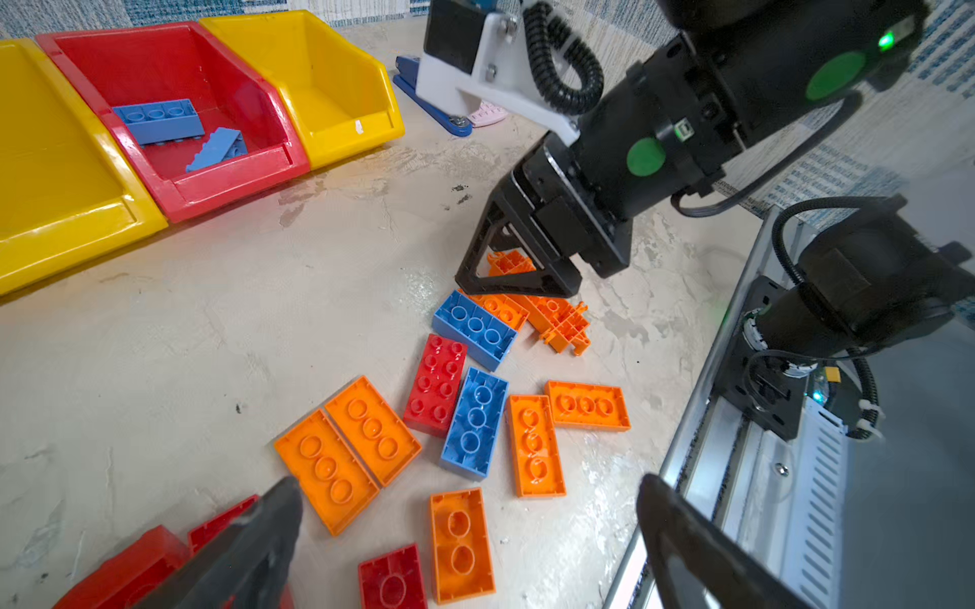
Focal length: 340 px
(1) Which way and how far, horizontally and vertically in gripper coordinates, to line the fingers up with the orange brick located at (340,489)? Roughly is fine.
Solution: Go 8 centimeters to the left and 10 centimeters down.
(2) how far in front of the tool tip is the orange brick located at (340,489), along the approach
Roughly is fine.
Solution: The orange brick located at (340,489): 7 centimeters.
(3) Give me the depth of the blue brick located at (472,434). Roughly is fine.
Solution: 23 centimeters or so.
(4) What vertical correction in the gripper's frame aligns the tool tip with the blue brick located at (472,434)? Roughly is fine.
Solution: The gripper's vertical error to the blue brick located at (472,434), expressed in its own frame, is 9 centimeters down.
